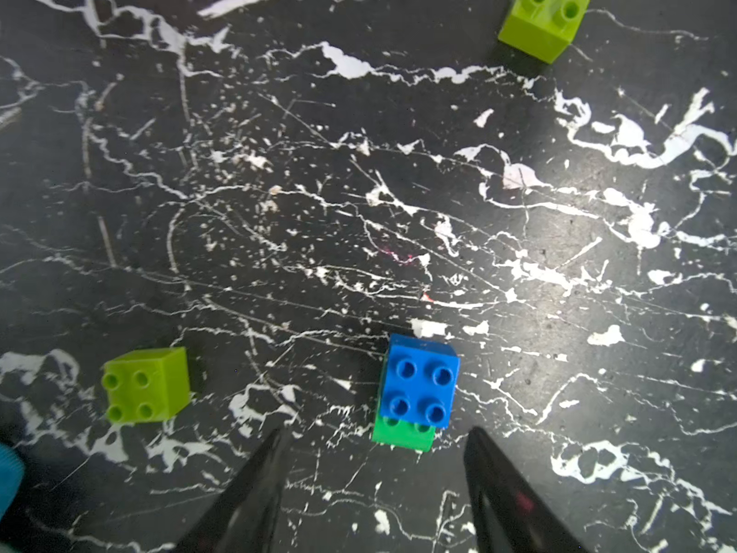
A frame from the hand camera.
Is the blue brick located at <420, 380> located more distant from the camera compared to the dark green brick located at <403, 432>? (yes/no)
no
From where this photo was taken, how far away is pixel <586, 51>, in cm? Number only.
16
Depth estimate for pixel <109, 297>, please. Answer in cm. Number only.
18
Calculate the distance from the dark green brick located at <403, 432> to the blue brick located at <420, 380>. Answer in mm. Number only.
38
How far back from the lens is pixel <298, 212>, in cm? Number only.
17
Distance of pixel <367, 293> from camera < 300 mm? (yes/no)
yes
